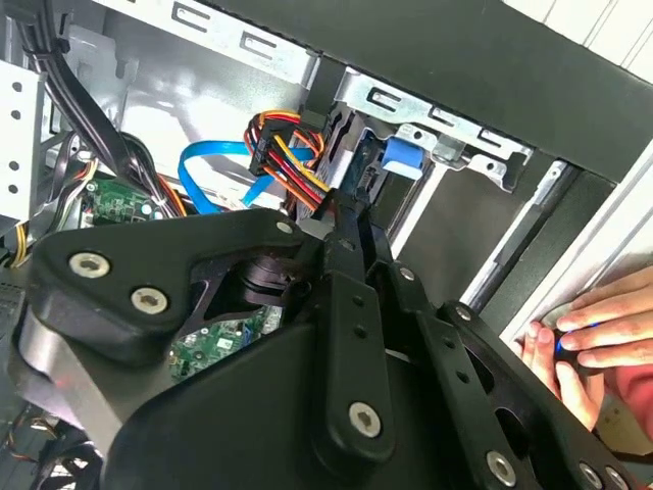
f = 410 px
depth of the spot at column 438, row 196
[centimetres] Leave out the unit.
29.6
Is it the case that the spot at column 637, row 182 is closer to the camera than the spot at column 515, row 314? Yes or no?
no
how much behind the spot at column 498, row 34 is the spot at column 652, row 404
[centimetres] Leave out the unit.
44.8
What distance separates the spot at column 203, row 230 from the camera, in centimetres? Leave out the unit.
9.3
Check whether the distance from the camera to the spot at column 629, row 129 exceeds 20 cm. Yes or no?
no
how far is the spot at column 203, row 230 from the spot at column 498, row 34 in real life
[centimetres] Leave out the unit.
11.6
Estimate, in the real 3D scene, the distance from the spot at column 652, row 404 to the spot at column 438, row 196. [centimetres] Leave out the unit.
55.6
